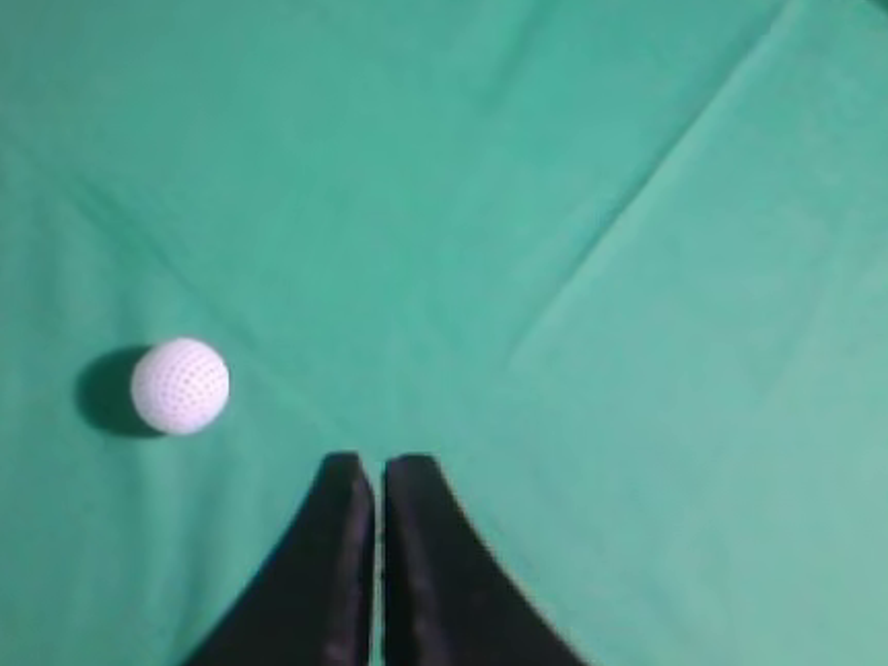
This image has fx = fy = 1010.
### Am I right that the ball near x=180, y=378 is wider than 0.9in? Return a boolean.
True

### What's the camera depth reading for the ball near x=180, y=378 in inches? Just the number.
16.7

